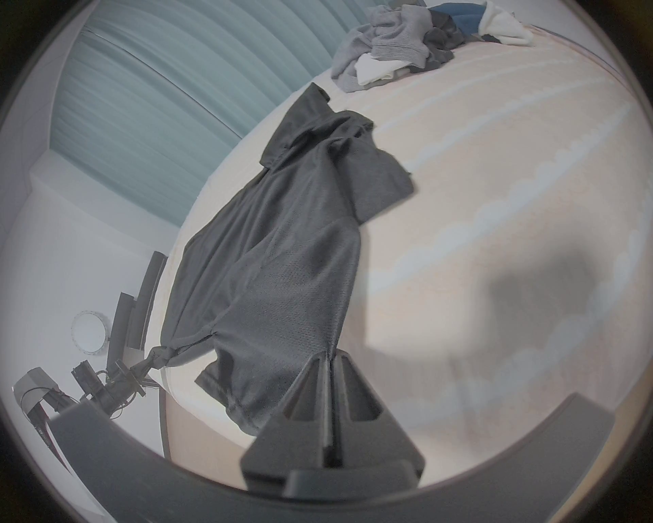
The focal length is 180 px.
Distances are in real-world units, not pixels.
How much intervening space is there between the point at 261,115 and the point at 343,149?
1.590m

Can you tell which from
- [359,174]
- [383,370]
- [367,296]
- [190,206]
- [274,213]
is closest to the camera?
[383,370]

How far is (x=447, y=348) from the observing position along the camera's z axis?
0.225 feet

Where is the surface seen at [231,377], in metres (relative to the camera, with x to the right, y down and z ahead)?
(-0.088, 0.108, 0.135)

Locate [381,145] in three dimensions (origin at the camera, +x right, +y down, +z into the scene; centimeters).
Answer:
(5.5, -11.5, 15.0)

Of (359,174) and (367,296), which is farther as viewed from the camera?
(359,174)

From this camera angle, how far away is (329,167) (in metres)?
0.134

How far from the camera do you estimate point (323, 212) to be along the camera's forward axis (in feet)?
0.407

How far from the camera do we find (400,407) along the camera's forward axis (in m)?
0.068

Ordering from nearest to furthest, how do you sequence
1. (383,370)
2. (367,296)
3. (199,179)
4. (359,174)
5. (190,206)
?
(383,370) < (367,296) < (359,174) < (199,179) < (190,206)

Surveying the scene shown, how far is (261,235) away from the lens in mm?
183

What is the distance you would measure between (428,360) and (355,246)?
0.077 m

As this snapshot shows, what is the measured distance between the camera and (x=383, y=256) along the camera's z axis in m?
0.107

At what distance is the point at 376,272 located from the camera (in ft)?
0.348

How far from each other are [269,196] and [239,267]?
0.299 feet

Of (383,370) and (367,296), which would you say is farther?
(367,296)

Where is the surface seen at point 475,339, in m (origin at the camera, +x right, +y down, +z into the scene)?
(0.070, 0.036, 0.063)

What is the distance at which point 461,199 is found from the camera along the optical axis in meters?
0.090

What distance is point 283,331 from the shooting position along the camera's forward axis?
0.367 feet

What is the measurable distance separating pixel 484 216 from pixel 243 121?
175.7 centimetres

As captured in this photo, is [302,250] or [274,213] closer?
[302,250]

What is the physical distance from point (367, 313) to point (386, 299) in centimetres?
1.4

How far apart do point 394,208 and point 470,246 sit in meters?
0.056
